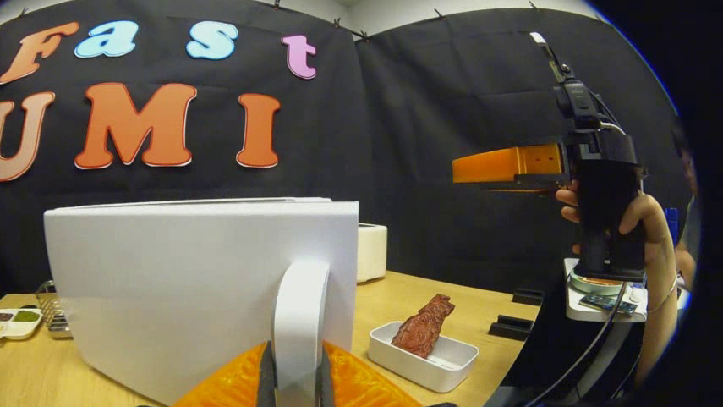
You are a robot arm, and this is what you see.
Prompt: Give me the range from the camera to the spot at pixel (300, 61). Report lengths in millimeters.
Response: 1012 mm

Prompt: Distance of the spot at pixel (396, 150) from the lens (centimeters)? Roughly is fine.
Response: 116 cm

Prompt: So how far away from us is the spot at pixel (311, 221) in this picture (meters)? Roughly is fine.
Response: 0.14 m

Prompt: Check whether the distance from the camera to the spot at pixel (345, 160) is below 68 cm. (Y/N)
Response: N

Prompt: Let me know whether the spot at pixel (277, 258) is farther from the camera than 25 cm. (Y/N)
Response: N

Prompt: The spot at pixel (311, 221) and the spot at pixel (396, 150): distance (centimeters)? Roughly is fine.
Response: 107 cm

